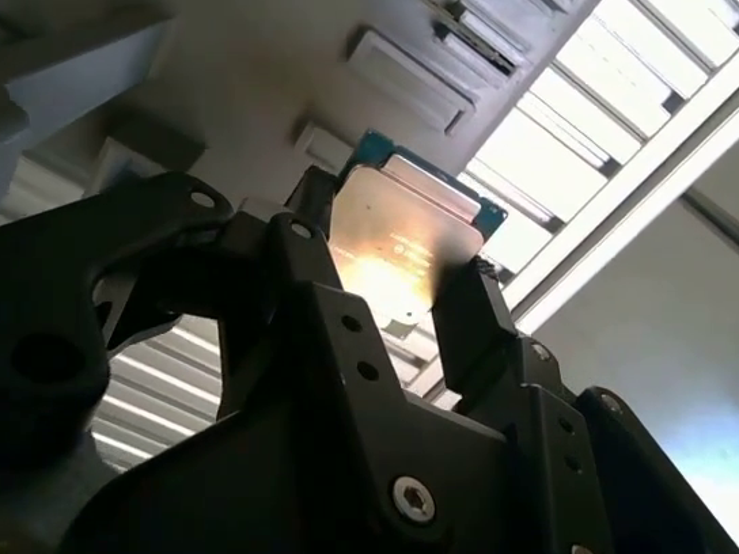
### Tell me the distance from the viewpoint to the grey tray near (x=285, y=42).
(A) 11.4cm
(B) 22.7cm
B

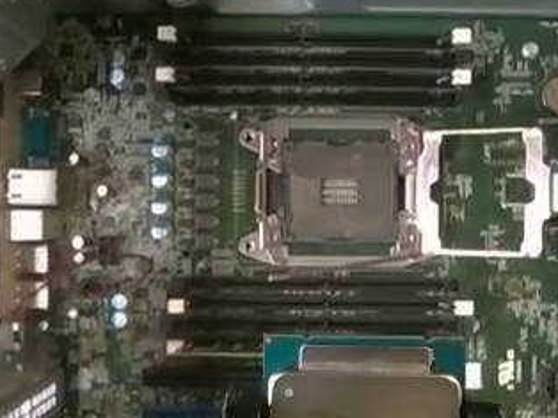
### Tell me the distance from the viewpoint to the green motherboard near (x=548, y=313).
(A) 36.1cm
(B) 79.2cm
A

